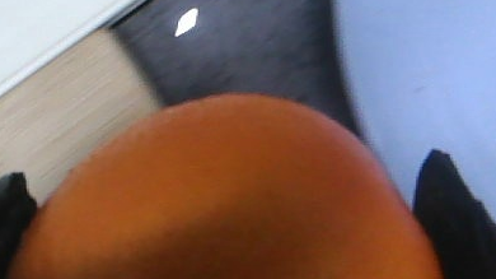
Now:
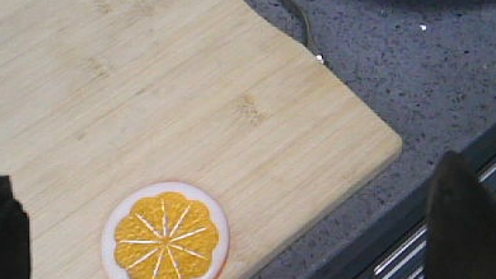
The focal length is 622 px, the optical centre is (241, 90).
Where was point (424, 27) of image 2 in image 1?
out of view
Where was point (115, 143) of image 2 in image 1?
out of view
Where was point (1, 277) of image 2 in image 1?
on the gripper
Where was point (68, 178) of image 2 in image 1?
out of view
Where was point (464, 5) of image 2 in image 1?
out of view
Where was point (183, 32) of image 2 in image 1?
out of view
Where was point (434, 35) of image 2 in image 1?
out of view
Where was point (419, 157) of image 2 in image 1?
out of view
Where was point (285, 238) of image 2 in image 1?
out of view
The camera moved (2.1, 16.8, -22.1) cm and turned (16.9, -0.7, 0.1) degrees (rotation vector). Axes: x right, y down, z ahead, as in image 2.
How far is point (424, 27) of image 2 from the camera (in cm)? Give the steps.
Match in image 1: out of view, so can't triangulate
Depth ≈ 36.0 cm
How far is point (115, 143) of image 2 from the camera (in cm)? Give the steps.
Match in image 1: out of view, so can't triangulate
Depth ≈ 31.5 cm
